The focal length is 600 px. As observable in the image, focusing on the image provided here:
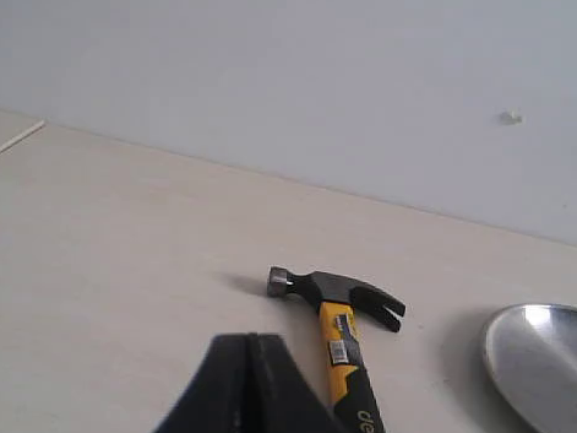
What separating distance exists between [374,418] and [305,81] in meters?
0.379

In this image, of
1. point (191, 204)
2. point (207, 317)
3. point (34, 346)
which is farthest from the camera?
point (191, 204)

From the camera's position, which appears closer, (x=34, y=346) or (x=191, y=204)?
(x=34, y=346)

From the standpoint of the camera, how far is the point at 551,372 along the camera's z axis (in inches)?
18.52

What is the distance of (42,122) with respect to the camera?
0.701 m

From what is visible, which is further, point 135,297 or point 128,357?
point 135,297

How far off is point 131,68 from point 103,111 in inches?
2.61

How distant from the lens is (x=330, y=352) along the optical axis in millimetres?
414

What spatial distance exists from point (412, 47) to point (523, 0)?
0.103 m

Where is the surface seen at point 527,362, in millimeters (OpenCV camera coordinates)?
(179, 110, 473)

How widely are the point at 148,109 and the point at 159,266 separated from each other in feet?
0.832

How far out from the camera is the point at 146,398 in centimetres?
36.5

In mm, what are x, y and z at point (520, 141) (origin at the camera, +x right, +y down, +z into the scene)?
(234, -76, 636)

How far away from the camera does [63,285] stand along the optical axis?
443 mm

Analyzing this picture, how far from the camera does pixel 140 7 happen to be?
621mm

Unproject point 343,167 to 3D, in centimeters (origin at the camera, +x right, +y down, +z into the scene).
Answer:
(6.1, -5.5, 67.8)

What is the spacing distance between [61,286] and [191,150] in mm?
290

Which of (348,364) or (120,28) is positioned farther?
(120,28)

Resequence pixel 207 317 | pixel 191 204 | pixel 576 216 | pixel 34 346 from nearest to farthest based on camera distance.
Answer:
pixel 34 346, pixel 207 317, pixel 191 204, pixel 576 216

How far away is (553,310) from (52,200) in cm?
45.0

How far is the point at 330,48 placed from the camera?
615 mm

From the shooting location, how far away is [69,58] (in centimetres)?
66.0

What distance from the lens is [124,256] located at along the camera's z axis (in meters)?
0.492
